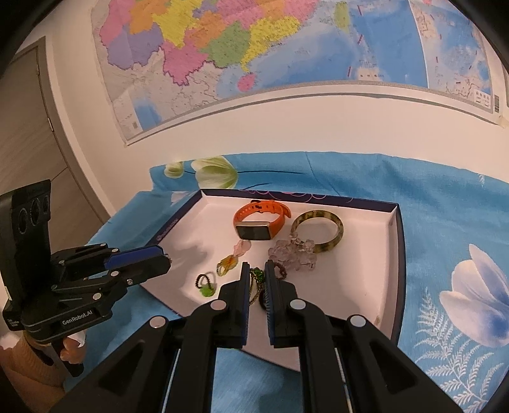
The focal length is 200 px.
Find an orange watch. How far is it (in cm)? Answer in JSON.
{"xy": [248, 230], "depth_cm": 22.8}
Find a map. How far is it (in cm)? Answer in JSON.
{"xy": [239, 60], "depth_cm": 23.2}
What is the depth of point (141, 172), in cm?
59.0
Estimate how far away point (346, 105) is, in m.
0.218
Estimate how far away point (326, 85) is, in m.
0.212
